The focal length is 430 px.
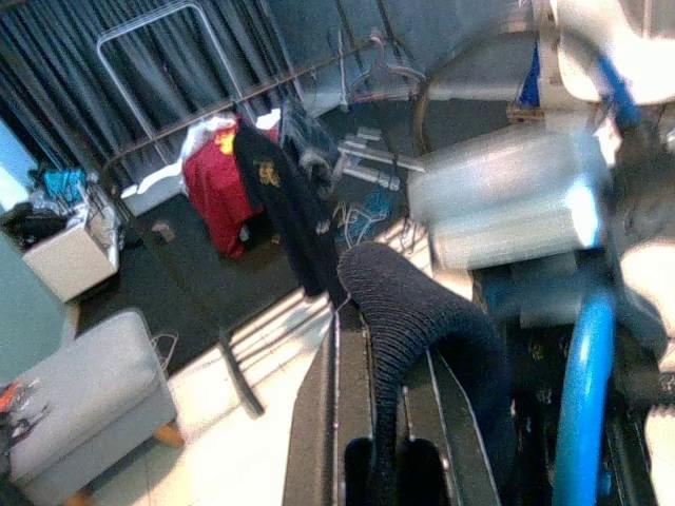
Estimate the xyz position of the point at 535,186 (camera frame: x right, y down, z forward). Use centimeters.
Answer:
(5.2, -1.7, 11.2)

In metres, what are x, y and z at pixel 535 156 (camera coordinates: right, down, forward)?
(0.052, -0.026, 0.114)

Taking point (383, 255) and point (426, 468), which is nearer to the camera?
point (426, 468)

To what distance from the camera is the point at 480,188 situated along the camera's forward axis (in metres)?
0.116

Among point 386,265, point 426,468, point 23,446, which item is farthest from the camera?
point 23,446

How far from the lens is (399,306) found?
0.078 metres

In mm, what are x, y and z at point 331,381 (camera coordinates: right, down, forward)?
(-1, 21, 69)

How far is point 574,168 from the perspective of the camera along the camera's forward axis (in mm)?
109

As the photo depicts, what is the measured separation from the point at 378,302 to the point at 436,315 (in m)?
0.011

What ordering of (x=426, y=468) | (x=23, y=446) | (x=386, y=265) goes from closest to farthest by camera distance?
(x=426, y=468) → (x=386, y=265) → (x=23, y=446)

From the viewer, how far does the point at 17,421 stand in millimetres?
1003

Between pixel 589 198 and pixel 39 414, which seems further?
pixel 39 414

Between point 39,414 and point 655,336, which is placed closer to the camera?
point 655,336

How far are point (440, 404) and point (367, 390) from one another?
11 mm

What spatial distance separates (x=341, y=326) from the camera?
0.077 m

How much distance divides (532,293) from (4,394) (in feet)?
4.577

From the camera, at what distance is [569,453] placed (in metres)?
0.074

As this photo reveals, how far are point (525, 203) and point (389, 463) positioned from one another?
0.253ft

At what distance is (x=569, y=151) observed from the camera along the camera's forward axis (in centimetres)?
11.2

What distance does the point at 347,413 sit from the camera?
2.53 inches

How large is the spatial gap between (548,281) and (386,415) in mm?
70

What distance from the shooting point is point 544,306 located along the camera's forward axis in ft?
0.377

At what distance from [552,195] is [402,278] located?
5.3cm
